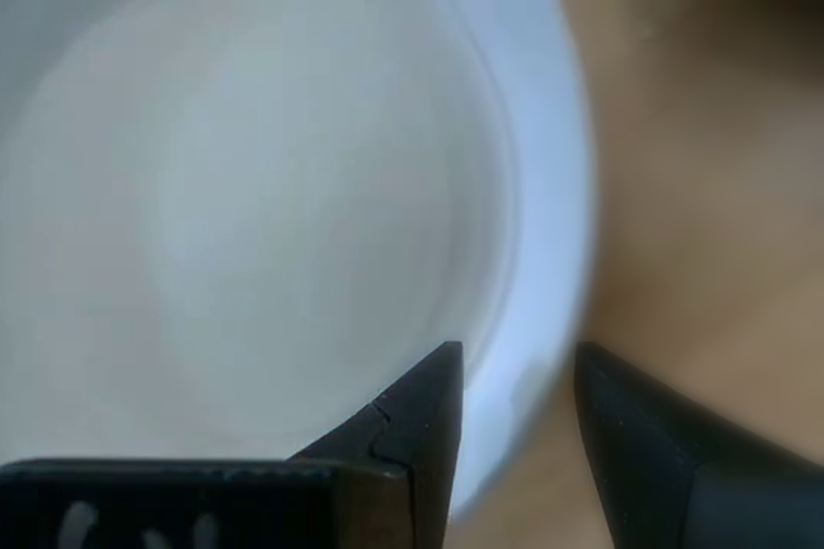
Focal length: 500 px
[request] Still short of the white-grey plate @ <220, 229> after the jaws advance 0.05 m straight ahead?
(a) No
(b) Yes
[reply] a
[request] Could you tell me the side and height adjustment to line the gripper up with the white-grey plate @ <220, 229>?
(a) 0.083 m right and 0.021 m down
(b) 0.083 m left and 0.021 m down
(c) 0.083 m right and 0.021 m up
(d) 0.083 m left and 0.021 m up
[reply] d
